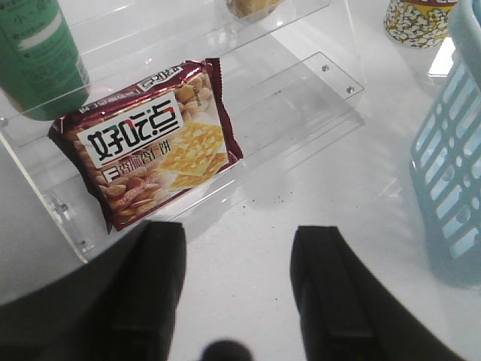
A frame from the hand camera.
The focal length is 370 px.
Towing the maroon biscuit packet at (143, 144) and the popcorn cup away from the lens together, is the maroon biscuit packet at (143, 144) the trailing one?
yes
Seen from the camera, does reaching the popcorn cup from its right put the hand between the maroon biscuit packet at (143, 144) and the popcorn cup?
no
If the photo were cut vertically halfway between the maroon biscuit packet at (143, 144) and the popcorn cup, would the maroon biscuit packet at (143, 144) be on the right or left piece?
left
